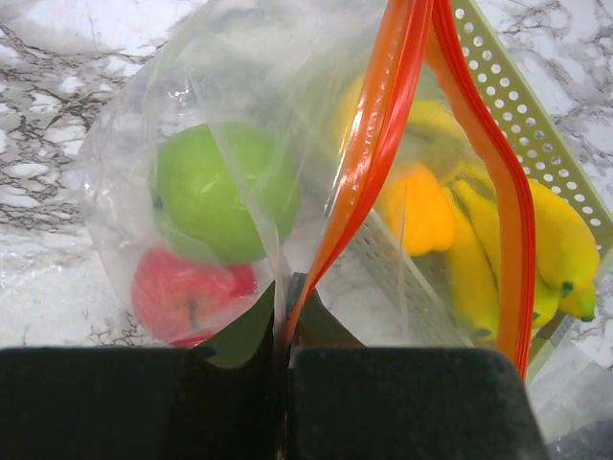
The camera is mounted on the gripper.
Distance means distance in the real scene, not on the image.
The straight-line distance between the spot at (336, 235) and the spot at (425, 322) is 27.3 cm.
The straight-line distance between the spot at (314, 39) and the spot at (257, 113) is 9.8 cm.
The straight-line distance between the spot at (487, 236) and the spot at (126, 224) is 27.9 cm.
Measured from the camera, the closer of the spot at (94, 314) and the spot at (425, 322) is the spot at (94, 314).
